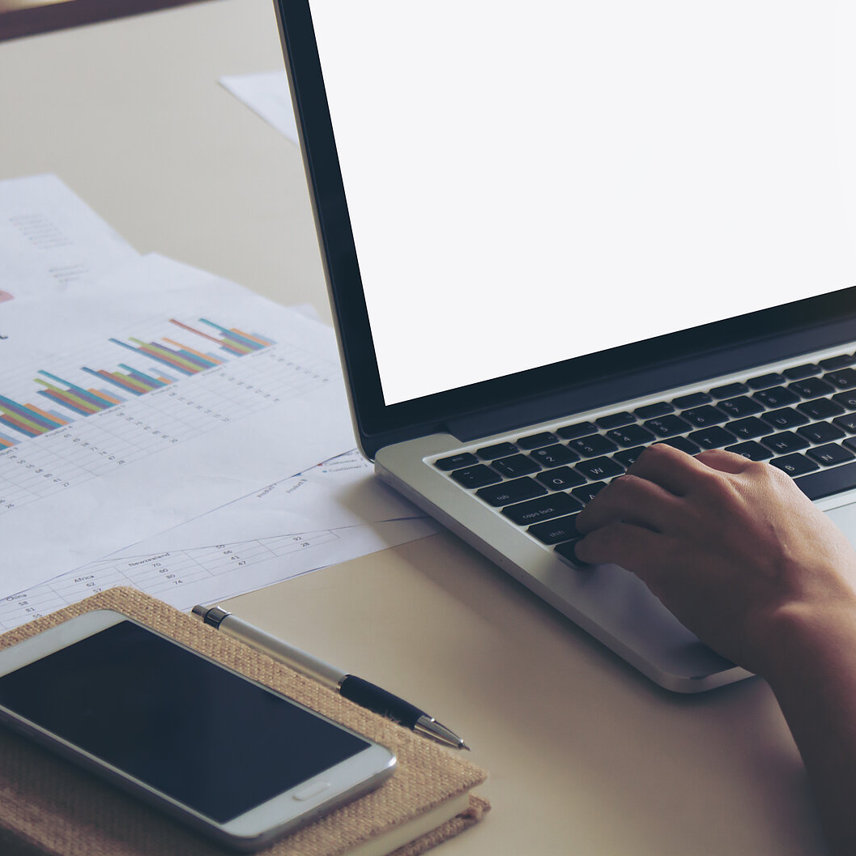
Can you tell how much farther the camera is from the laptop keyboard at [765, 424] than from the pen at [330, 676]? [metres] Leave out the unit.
0.134
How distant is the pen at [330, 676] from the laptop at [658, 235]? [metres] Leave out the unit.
0.263
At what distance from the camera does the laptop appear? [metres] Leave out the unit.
0.932
